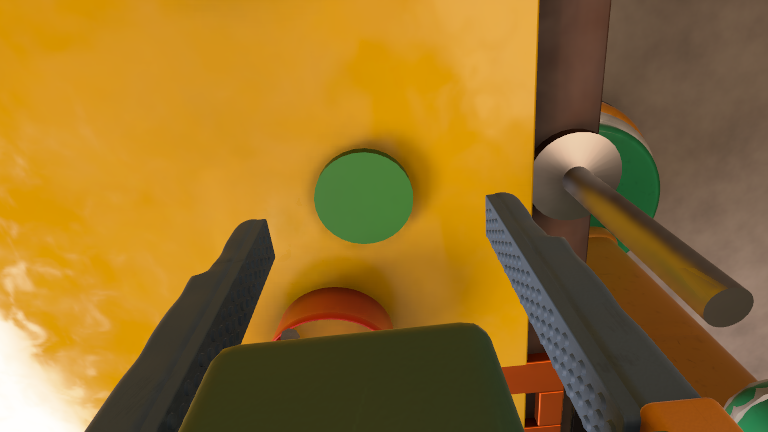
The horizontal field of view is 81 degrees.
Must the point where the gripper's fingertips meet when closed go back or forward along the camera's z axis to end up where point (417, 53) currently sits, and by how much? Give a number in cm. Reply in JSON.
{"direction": "forward", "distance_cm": 11.6}

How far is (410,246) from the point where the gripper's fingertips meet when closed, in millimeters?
177

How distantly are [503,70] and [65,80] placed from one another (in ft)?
0.92

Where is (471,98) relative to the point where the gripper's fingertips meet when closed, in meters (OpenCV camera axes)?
(0.060, -0.082, 0.128)

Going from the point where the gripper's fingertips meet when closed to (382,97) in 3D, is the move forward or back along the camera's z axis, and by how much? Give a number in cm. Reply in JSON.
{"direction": "forward", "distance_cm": 12.7}

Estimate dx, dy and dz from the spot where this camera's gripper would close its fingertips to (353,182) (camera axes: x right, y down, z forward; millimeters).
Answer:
(-19, -27, 141)

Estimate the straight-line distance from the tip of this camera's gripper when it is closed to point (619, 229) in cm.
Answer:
15.4

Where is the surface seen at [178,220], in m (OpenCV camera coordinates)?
(-0.151, 0.003, 0.330)

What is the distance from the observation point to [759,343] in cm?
136.8

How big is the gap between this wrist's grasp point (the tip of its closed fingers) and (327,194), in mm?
150

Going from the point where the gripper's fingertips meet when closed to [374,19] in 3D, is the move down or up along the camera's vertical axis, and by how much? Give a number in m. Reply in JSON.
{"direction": "up", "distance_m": 0.125}

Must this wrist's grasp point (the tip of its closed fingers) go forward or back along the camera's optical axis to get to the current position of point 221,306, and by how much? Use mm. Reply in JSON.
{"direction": "back", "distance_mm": 52}

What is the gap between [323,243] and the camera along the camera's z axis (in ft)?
1.12

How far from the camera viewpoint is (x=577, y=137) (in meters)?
0.31

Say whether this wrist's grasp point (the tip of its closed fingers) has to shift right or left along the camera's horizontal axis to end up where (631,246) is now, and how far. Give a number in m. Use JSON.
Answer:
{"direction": "right", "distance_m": 0.133}

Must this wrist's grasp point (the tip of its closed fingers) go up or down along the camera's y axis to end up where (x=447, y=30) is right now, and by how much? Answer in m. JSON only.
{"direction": "up", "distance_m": 0.120}

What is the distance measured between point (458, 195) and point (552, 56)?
0.11 m

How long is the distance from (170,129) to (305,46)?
10.8 centimetres

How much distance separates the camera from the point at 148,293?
1.168ft

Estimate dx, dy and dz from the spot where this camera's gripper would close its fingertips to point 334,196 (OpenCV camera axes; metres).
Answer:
(-0.032, -0.018, 0.145)
